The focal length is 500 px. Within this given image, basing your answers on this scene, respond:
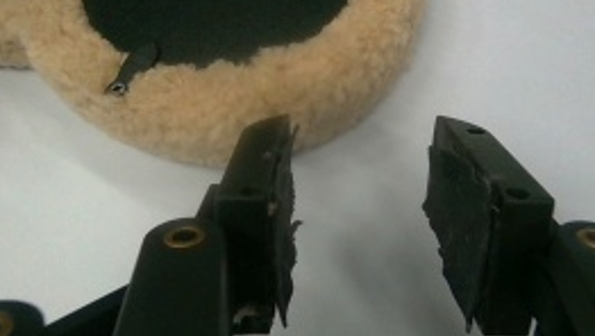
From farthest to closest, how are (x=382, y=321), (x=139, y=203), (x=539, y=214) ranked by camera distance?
(x=139, y=203)
(x=382, y=321)
(x=539, y=214)

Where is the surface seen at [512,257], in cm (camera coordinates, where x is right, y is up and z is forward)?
(3.2, -1.3, 7.4)

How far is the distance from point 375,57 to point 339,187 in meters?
0.038

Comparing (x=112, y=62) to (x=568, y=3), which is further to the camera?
(x=568, y=3)

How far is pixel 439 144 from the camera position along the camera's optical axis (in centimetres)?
10.1

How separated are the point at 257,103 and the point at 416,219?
5.4 centimetres

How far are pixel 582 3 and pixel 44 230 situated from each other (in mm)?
190

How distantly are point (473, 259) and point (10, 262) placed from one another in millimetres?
127

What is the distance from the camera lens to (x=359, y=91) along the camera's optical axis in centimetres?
13.2

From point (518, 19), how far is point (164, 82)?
121mm

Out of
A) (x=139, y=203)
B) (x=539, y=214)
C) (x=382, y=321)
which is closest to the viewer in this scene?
(x=539, y=214)

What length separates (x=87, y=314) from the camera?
6.8 centimetres

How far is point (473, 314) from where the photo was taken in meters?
0.081

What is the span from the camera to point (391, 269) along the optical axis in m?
0.132

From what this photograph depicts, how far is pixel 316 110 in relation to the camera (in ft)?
0.423

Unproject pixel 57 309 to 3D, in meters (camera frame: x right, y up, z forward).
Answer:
(-0.063, -0.037, 0.135)

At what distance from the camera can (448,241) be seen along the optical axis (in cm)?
9.3

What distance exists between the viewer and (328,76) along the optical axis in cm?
12.8

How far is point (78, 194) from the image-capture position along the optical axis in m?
0.150

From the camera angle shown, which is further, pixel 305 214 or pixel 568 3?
pixel 568 3

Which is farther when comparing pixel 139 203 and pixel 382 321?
pixel 139 203

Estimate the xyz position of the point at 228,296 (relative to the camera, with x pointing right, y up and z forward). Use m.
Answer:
(-0.009, -0.016, 0.064)

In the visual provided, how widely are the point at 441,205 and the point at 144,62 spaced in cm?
8.9
